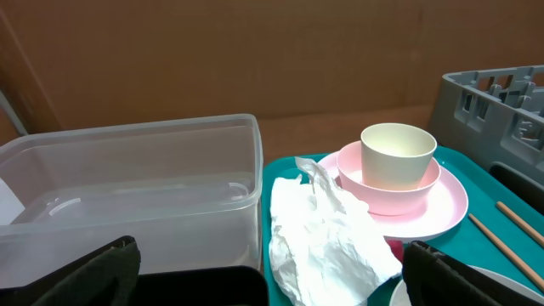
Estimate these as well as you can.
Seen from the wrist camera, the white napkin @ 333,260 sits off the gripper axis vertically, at 118 mm down.
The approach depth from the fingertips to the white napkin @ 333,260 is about 105 mm.
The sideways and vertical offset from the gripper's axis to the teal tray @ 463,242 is 202 mm right and 139 mm down.
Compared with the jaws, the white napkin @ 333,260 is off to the right.
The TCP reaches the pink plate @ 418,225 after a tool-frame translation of 162 mm right, 134 mm down and 168 mm forward.
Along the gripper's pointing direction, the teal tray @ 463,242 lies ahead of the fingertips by 148 mm.
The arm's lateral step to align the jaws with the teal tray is 202 mm right.
